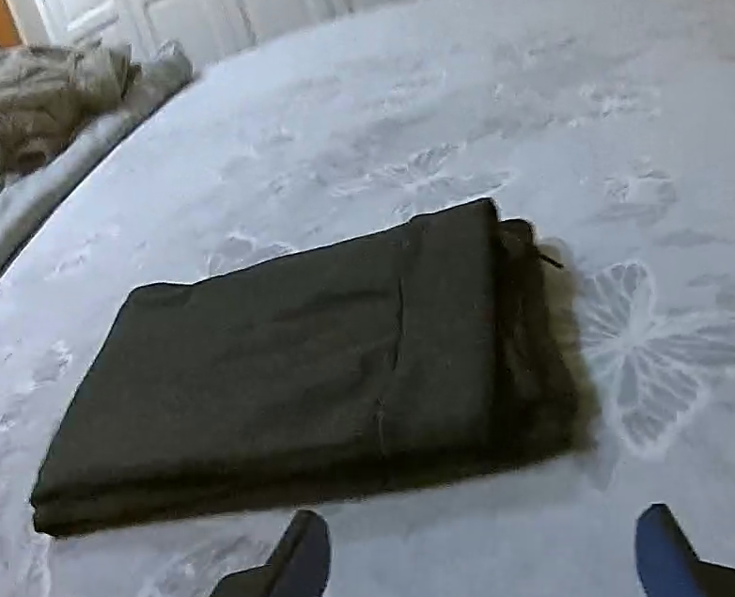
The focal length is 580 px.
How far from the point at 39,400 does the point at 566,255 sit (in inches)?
18.10

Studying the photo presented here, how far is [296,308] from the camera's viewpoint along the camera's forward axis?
14.24 inches

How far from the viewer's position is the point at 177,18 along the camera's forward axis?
220.0cm

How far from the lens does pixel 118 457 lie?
30.7 centimetres

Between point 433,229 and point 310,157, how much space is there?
0.347 meters

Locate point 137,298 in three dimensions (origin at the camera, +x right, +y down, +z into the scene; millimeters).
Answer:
(-197, -4, 471)

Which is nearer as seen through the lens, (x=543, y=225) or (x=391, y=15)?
(x=543, y=225)

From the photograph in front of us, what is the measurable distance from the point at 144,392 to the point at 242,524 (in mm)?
122

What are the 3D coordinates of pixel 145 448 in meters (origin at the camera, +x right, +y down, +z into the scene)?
(-0.128, 0.079, 0.303)

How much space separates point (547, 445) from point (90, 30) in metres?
2.779

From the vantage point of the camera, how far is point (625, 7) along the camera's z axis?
35.05 inches

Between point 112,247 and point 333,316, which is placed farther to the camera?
point 112,247

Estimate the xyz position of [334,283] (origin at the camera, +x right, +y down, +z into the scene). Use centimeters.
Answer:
(-2.1, -1.0, 36.7)

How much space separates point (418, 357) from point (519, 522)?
9.0 centimetres

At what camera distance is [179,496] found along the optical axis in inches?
11.56

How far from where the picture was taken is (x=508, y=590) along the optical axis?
205 millimetres

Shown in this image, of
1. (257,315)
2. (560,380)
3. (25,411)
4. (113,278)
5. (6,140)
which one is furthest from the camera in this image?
(6,140)

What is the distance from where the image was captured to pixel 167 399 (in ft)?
1.106

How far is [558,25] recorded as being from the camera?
2.817 ft

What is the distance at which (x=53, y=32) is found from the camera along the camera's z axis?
2.275 meters

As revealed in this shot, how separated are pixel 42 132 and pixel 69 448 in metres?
1.146

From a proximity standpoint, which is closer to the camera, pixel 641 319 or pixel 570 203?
pixel 641 319

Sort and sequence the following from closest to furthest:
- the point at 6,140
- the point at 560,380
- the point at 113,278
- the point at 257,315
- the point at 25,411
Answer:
the point at 560,380
the point at 257,315
the point at 25,411
the point at 113,278
the point at 6,140
